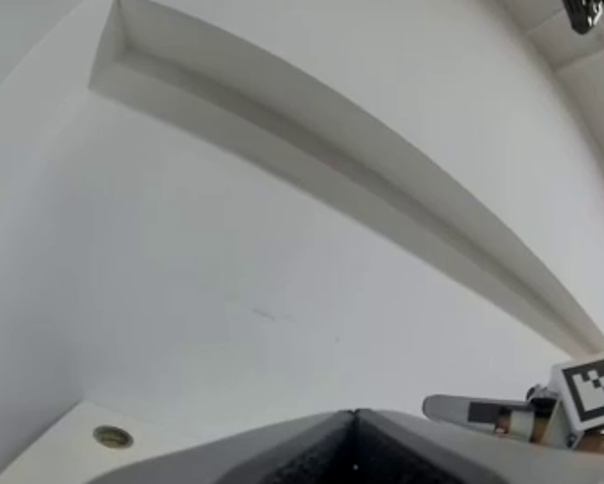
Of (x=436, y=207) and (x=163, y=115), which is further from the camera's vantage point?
(x=436, y=207)

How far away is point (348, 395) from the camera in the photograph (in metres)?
0.562

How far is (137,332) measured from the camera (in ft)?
1.549

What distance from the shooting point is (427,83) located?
63.0 cm

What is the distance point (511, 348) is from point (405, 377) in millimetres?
525

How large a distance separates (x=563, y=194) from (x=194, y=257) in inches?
53.11

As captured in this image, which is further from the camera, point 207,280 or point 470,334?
point 470,334

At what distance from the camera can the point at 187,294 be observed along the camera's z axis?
0.518 meters

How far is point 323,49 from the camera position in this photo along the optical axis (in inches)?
21.18

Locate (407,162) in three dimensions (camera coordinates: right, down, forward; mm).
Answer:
(246, -196, 611)

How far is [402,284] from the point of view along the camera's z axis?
0.672m

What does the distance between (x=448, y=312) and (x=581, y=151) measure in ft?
4.911

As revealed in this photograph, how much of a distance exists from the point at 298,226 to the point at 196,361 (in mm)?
358

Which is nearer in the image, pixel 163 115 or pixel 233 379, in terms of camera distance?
pixel 233 379

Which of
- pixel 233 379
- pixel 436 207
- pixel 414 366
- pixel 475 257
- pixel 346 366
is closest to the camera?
pixel 233 379

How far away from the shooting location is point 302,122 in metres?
0.652

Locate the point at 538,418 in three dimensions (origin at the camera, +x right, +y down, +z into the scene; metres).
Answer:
(0.198, 0.146, 0.146)

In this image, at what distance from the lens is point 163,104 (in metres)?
0.586

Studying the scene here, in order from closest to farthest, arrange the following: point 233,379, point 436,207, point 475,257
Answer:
point 233,379 → point 436,207 → point 475,257

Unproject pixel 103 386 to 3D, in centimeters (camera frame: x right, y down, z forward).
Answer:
(-39.3, 25.9, 42.5)

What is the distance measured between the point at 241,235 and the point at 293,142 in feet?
0.873

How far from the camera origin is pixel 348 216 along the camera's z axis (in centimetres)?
66.6

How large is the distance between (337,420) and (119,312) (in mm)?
533
